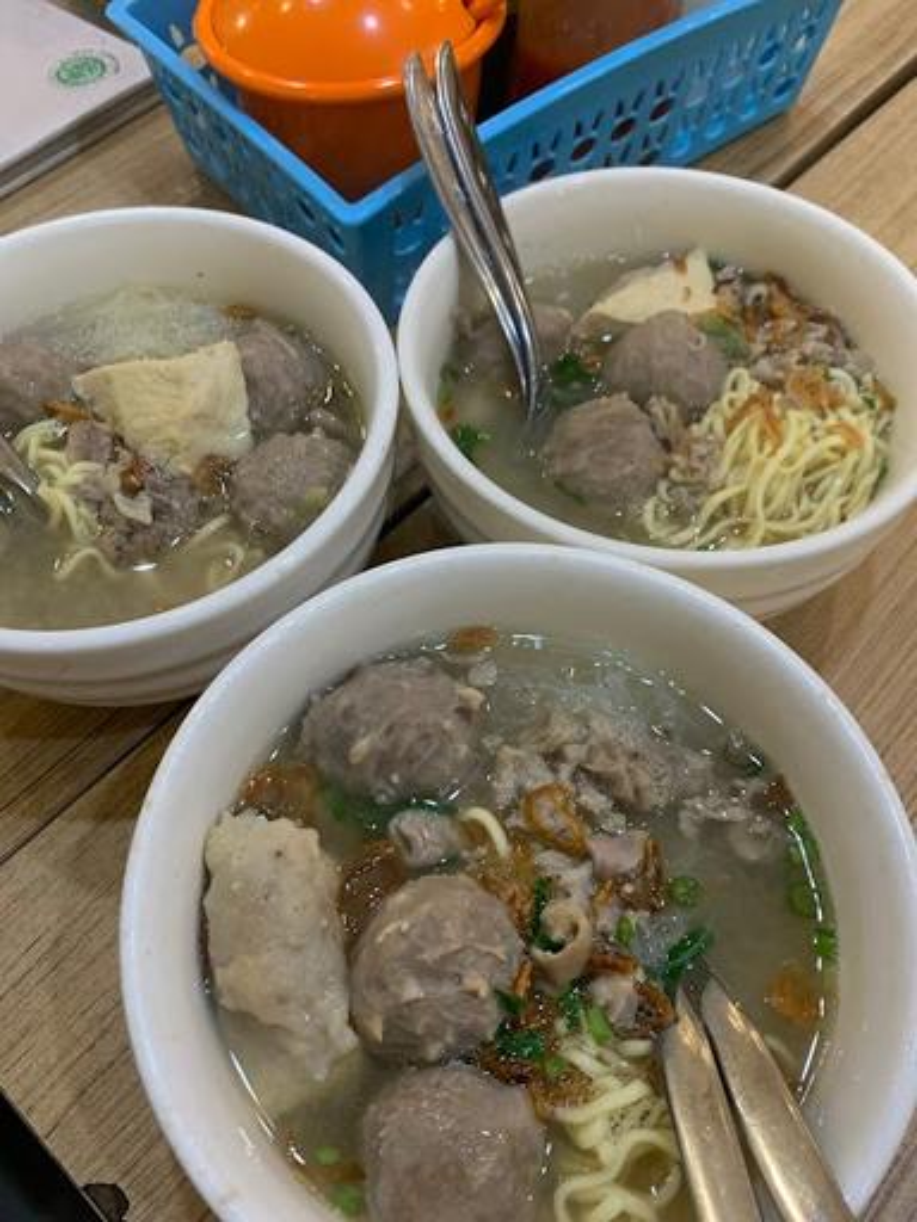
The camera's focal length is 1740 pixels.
Query: Which one is less deep in the scene, the spoon handle near [488, 215] or the beef meatball near [395, 731]?
Result: The beef meatball.
Query: The beef meatball near [395, 731] less wide than 20 mm?
Result: No.
Query: Let me know the length of the bakso soup near [679, 409].
Result: ~135 mm.
Query: How broad is the white tofu piece near [278, 936]?
Result: ~32 mm.
Query: What depth would a depth sensor at the camera report for the bakso soup near [679, 409]?
Result: ~522 mm.
